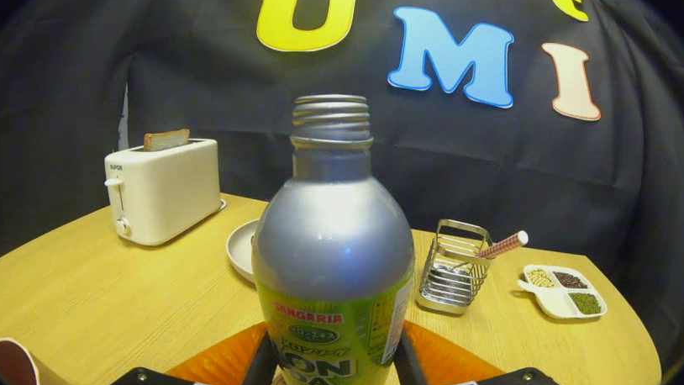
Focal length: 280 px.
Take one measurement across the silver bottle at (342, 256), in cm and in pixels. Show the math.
True size ≈ 5.5 cm
Edge pixels: (253, 256), (413, 256)
Apparent size = 413 - 253 = 160 px
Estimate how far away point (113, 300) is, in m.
0.253
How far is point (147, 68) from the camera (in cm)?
66.4
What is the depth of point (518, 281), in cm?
33.5
